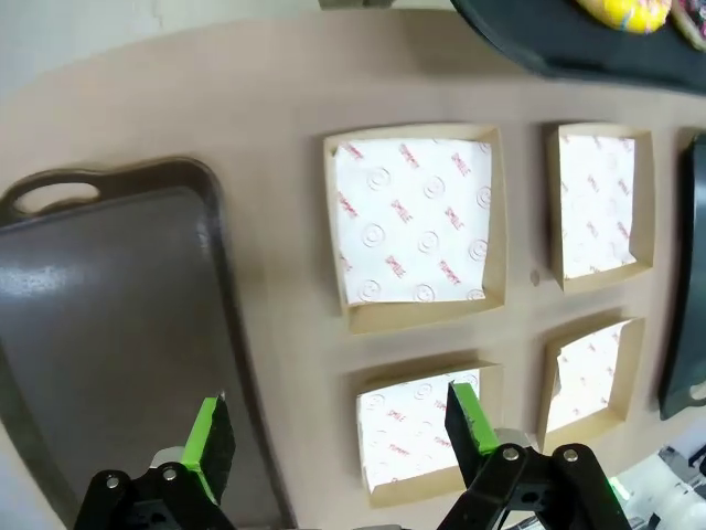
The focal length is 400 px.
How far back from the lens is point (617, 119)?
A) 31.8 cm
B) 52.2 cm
A)

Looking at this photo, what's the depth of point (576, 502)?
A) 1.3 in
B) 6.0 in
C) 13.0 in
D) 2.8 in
D)

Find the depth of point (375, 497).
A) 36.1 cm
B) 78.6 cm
A)

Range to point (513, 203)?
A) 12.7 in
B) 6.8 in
A)

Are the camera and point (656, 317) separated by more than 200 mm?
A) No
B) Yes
B)

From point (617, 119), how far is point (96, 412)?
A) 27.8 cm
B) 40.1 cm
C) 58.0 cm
C)

